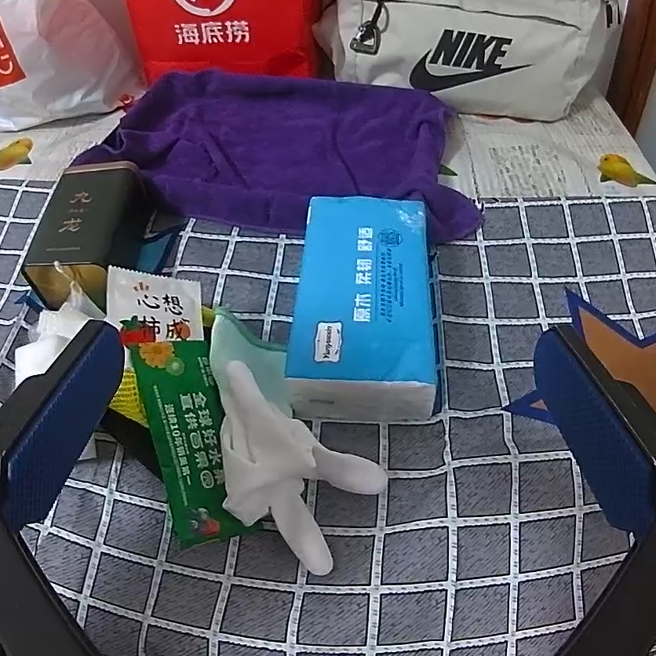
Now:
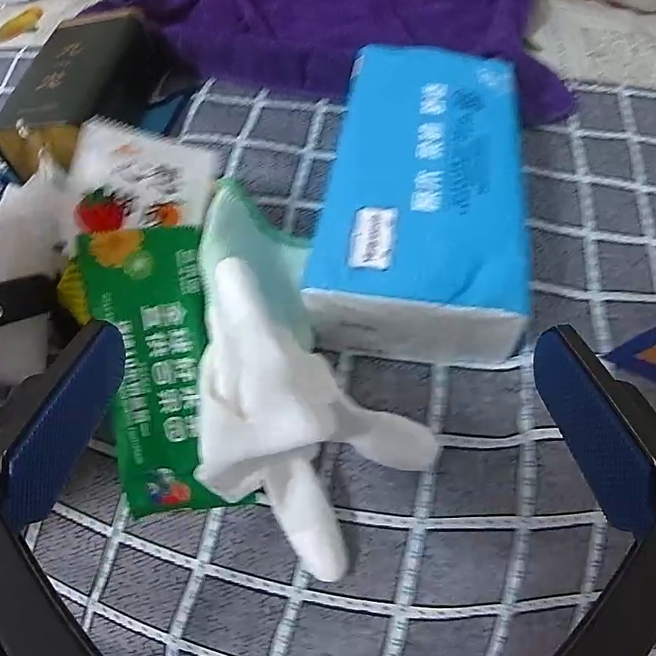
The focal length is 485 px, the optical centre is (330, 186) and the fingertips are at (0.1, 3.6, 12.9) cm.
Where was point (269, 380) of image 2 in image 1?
[267, 436]
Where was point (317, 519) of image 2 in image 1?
[308, 530]
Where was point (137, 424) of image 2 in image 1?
[183, 477]
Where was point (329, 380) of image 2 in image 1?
[308, 433]
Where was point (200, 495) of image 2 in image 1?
[226, 525]
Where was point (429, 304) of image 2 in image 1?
[370, 382]
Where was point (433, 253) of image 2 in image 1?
[369, 349]
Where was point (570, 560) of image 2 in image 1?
[496, 549]
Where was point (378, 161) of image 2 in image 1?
[328, 287]
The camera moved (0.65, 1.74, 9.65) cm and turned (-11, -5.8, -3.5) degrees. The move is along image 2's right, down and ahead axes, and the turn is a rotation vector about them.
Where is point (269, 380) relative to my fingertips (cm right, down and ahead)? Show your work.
Same point in image 1: (267, 436)
Lens distortion: too large to triangulate
Depth by eye ≈ 15.4 cm
Right of the camera ≈ -2.1 cm
Down from the camera ≈ 6.6 cm
Offset = (right, down, depth) − fingertips = (-2.1, 6.6, 15.4) − (0.1, 3.6, 12.9) = (-2.2, 3.0, 2.5) cm
Between the fingers? no
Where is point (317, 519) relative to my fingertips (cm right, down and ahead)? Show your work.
Same point in image 1: (308, 530)
Lens distortion: too large to triangulate
Depth by eye ≈ 15.1 cm
Right of the camera ≈ -0.5 cm
Down from the camera ≈ 12.5 cm
Offset = (right, down, depth) − fingertips = (-0.5, 12.5, 15.1) − (0.1, 3.6, 12.9) = (-0.6, 8.9, 2.2) cm
Between the fingers? no
